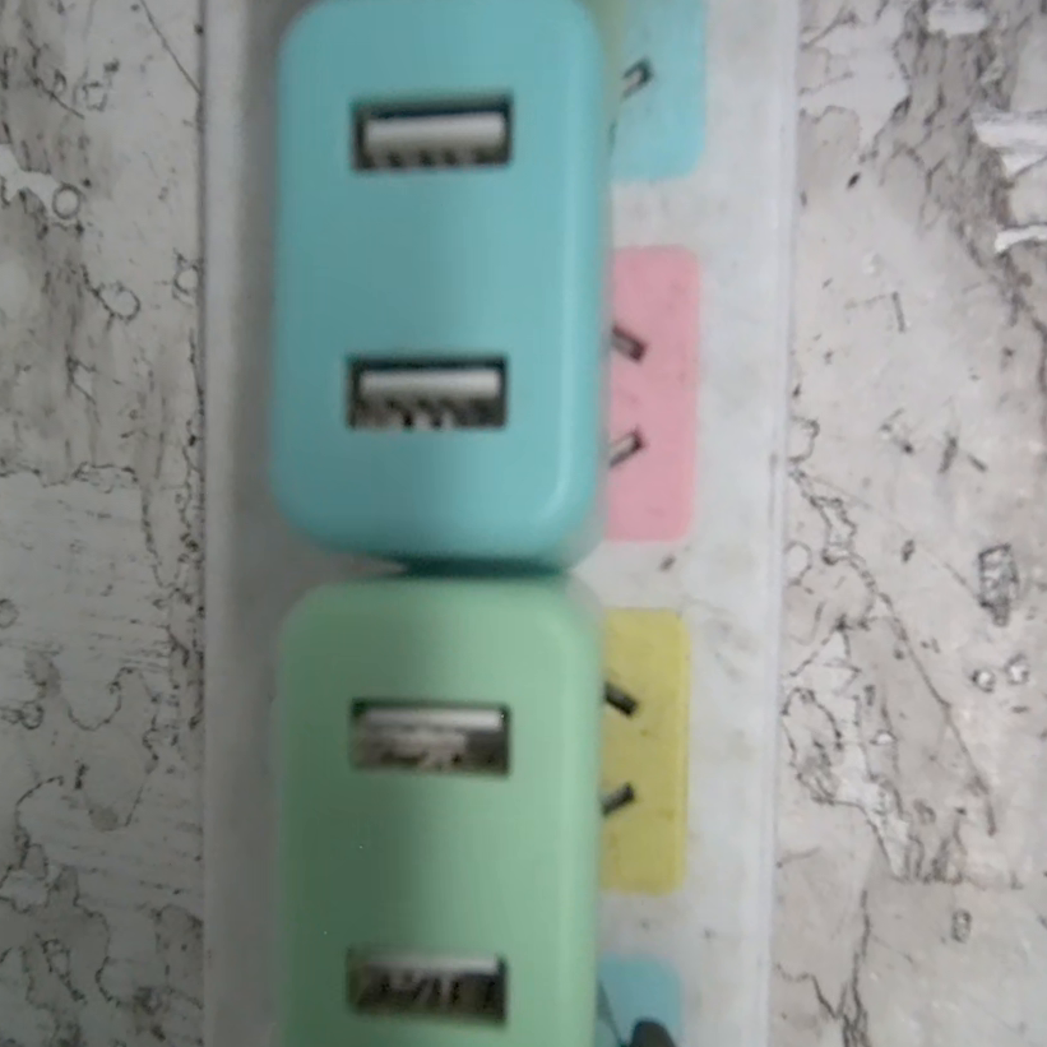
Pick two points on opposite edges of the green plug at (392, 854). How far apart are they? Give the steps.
True size: about 2.4 cm
Edges: (281, 853), (598, 856)
Size in pixels = sqrt((598 - 281)^2 + (856 - 853)^2) = 317 px
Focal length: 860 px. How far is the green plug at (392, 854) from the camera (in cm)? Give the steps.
Distance from the camera = focal length * true size / size in pixels = 860 * 2.4 / 317 = 6.5 cm
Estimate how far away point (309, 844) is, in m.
0.066
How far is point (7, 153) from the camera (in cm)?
15.3
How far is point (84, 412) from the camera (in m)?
0.152
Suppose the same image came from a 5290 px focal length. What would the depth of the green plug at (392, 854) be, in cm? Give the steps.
Distance from the camera = focal length * true size / size in pixels = 5290 * 2.4 / 317 = 40.1 cm
